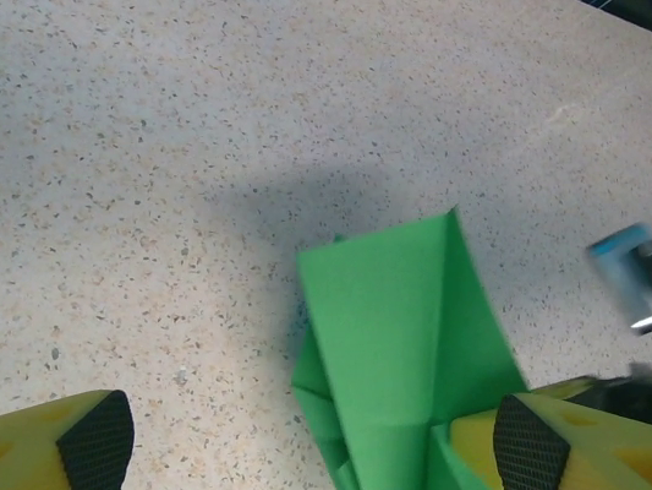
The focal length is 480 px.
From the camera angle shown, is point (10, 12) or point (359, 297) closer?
point (359, 297)

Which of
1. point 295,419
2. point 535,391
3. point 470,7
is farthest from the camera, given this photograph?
point 470,7

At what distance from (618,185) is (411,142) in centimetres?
27.1

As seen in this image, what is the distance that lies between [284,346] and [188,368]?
5.8 centimetres

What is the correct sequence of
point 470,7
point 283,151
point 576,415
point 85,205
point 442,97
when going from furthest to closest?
point 470,7, point 442,97, point 283,151, point 85,205, point 576,415

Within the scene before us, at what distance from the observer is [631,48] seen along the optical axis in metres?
0.620

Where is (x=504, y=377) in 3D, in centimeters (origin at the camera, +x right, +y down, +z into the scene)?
(8.1, 6.1, 22.0)

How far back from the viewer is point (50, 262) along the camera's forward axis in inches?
9.49

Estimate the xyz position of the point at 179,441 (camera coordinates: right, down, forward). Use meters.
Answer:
(-0.077, 0.103, 0.246)

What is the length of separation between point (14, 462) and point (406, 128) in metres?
0.366

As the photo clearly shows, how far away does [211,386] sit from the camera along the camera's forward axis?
0.261m

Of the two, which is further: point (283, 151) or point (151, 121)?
point (283, 151)

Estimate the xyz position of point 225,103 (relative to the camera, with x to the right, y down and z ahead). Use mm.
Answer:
(-68, -95, 317)

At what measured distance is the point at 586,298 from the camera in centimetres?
43.4

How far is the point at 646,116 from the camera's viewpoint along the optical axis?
58.6 centimetres

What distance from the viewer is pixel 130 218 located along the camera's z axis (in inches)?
10.49

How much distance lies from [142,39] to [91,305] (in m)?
0.174

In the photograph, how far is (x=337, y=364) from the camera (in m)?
0.227

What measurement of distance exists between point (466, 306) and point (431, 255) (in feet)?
0.103

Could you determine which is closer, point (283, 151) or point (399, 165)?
point (283, 151)

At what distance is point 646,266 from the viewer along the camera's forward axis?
187 mm

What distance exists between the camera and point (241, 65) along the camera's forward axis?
332 mm

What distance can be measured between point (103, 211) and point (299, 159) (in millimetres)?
134
